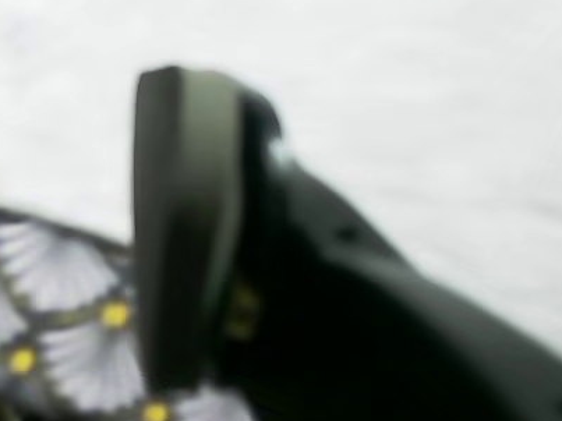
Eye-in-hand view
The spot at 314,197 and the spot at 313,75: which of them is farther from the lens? The spot at 313,75.
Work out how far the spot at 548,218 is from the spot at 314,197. 190 mm.
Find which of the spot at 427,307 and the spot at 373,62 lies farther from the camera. The spot at 373,62.
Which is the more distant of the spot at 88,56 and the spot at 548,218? The spot at 548,218.
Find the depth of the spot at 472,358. 70 mm.
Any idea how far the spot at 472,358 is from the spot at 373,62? 170 mm.
